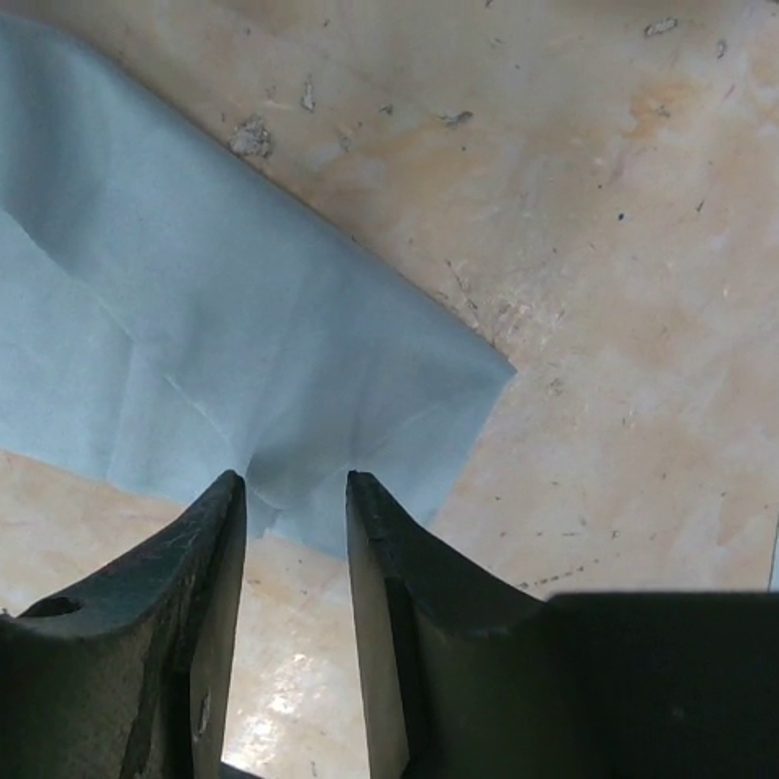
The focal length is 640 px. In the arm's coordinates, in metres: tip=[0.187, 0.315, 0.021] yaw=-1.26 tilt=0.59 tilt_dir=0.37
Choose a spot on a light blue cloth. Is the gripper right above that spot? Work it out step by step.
Light blue cloth: pixel (150, 325)
Where the gripper would land: (300, 467)
Error right in the picture ≈ -0.035 m
Error up in the picture ≈ 0.035 m
Picture right, in the arm's axes = (cos(yaw), sin(yaw)) = (cos(-1.26), sin(-1.26)) = (0.306, -0.952)
Picture up, in the arm's axes = (-sin(yaw), cos(yaw)) = (0.952, 0.306)
Move = error right × picture right + error up × picture up = -0.035 × (0.306, -0.952) + 0.035 × (0.952, 0.306) = (0.023, 0.044) m
Goal = tip + move = (0.187, 0.315) + (0.023, 0.044) = (0.210, 0.359) m
Distance to move = √(0.023² + 0.044²) = 0.050 m
Lined up (within 0.02 m)? 0.050 ≥ 0.02, so no
